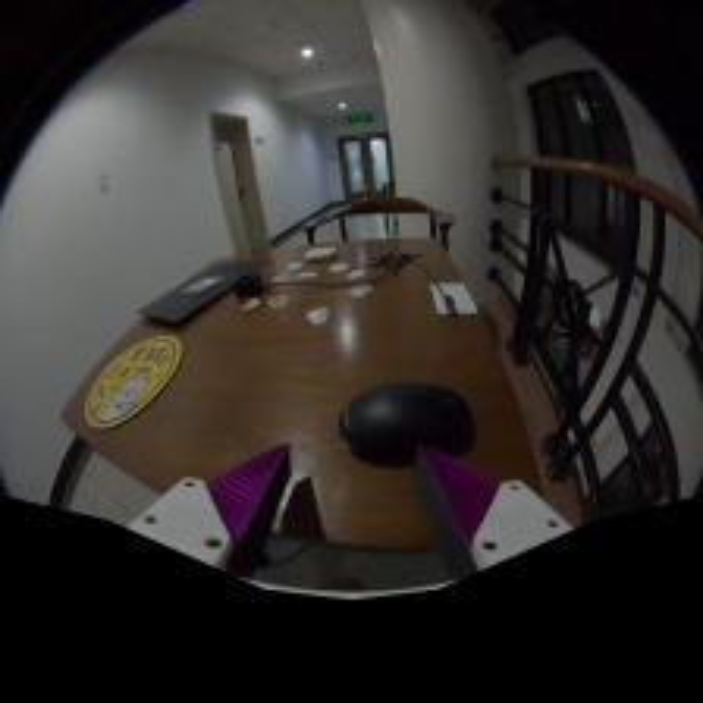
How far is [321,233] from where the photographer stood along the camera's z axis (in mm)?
4170

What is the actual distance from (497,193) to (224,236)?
2.716 metres

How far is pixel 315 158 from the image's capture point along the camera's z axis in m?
5.188

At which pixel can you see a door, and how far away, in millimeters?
[236,174], 2964 millimeters

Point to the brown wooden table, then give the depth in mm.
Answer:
(284, 362), 319 mm

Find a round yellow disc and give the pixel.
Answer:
(133, 381)

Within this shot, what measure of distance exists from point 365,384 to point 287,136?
5290 millimetres

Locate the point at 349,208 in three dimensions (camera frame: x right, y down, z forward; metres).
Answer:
(-0.011, -0.729, 1.283)

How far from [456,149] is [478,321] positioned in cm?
132.0

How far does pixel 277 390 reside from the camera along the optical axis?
28.1cm

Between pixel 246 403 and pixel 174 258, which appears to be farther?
pixel 174 258

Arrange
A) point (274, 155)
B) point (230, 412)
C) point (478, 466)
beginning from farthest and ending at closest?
point (274, 155) > point (230, 412) > point (478, 466)

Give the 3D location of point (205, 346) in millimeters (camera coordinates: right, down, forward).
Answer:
(-219, -6, 371)

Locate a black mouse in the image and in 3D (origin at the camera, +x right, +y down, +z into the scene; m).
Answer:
(390,418), at (0.027, 0.048, 0.188)

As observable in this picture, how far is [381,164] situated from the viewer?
5.724 metres

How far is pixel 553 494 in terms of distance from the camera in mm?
629

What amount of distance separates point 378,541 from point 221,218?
3.209m

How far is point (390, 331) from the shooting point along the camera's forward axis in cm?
34.6

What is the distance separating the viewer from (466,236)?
1386 millimetres

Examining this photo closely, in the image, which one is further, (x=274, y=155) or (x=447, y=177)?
(x=274, y=155)

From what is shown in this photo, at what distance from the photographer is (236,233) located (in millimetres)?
3264
